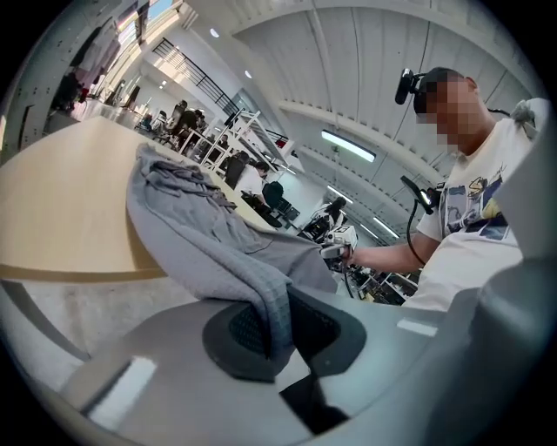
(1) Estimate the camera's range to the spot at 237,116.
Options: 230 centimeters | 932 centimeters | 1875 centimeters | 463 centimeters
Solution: 230 centimeters
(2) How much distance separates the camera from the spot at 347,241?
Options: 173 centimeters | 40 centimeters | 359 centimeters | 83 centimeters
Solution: 40 centimeters
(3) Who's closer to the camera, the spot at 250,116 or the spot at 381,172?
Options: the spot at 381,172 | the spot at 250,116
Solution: the spot at 250,116
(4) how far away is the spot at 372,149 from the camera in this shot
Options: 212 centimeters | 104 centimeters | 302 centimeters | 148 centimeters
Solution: 212 centimeters
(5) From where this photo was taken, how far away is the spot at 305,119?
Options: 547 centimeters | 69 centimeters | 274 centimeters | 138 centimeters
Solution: 274 centimeters
